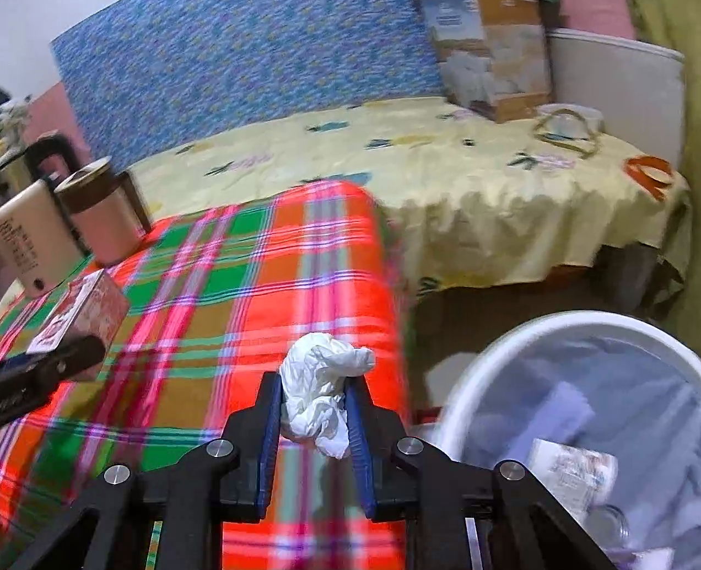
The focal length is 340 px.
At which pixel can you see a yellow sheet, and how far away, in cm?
(427, 182), 59.2 cm

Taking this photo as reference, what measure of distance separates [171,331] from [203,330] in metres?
0.033

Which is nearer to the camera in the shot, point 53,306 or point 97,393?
point 97,393

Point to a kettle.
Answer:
[14, 176]

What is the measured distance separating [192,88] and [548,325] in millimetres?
1492

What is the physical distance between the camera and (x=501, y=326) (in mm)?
779

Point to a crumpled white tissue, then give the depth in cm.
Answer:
[317, 402], 10.5 cm

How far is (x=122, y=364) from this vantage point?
0.754ft

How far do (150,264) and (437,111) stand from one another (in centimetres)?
116.9

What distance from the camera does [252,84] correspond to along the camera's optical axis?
3.900 feet

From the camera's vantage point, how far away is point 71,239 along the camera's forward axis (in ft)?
1.292

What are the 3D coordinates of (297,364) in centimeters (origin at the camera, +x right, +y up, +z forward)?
(-1.7, -2.6, 10.8)

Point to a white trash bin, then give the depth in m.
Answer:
(483, 364), 0.192 m

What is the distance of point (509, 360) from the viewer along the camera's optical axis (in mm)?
201

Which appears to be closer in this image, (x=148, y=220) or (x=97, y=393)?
(x=97, y=393)

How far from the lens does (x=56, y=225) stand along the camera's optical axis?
36.1cm

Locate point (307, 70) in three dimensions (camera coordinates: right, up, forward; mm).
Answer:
(-150, 891, 1191)

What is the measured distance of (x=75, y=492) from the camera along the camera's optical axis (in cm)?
13.6

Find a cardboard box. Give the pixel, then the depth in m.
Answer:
[494,44], 0.834 m

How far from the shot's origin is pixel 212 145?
1.156 m

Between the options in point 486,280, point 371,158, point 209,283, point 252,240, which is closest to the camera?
point 209,283

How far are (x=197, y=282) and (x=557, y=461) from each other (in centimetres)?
35.6
